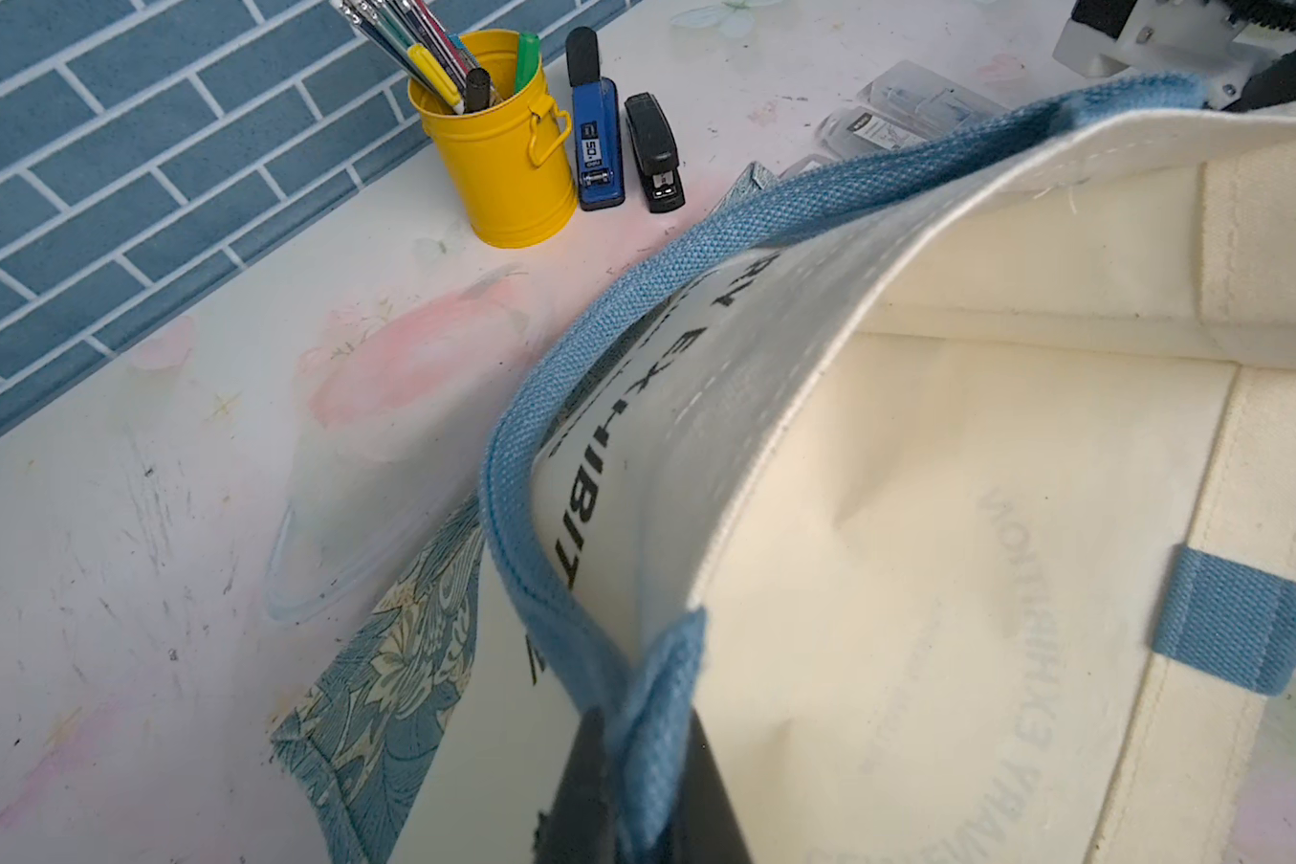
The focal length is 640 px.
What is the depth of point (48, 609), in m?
0.404
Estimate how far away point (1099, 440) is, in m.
0.218
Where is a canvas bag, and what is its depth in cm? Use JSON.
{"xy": [872, 485], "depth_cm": 24.0}
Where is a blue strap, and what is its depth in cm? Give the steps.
Pixel: (1236, 625)
Endpoints: (1218, 677), (1256, 569)
Size in pixels = sqrt((1256 - 1218)^2 + (677 - 569)^2) = 114 px
Physical size ≈ 3.5 cm
Distance = focal length * physical size / size in pixels = 640 * 3.5 / 114 = 19.6 cm
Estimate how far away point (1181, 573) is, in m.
0.207
